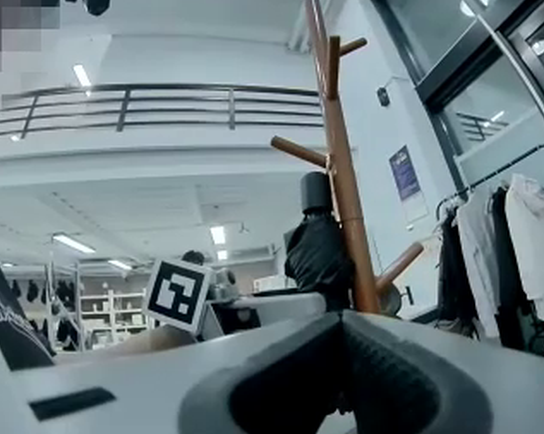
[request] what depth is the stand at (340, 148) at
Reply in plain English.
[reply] Its depth is about 33 centimetres.
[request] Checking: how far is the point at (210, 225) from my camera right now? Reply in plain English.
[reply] Roughly 398 centimetres.
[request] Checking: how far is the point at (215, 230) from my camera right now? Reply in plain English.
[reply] It's 411 centimetres away.
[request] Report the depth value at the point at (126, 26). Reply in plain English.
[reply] Approximately 306 centimetres.
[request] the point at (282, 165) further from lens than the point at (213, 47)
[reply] no
